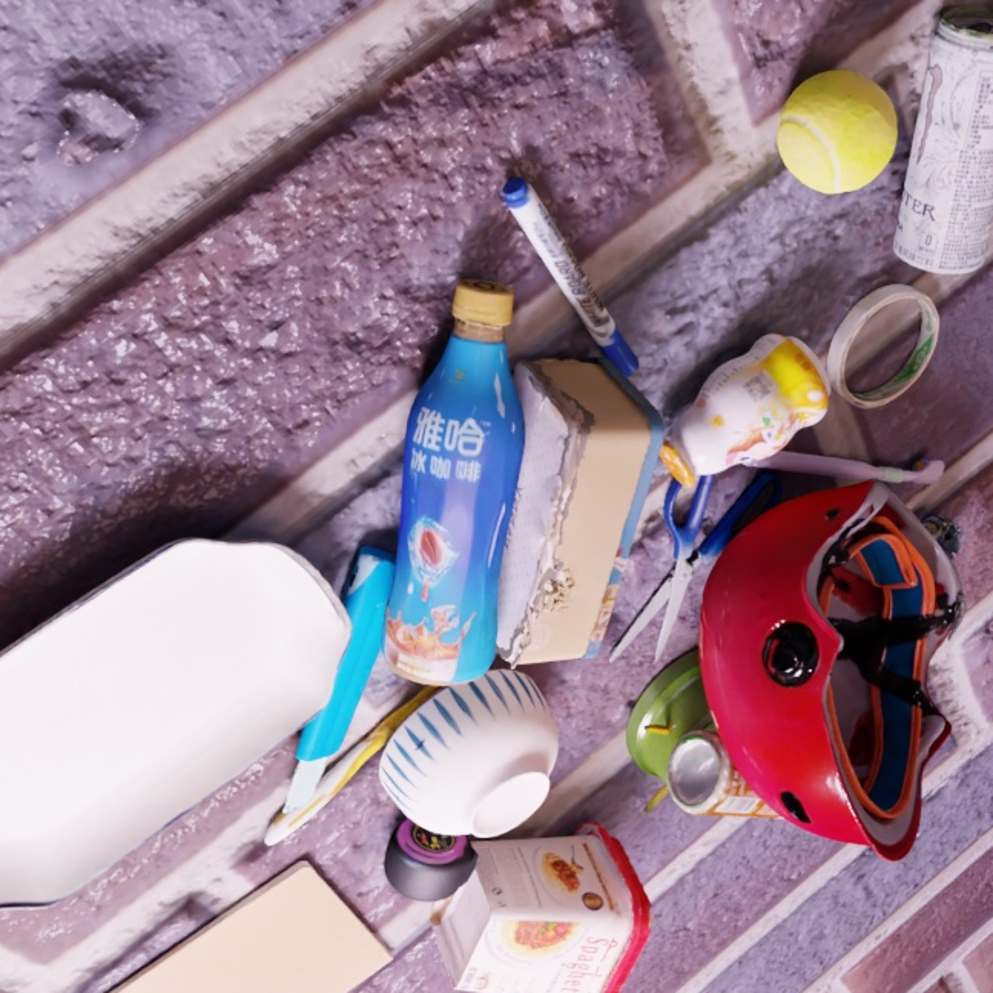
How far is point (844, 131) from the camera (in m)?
0.744
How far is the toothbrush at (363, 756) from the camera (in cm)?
87.8
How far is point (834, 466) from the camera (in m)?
0.969
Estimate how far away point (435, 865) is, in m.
0.917
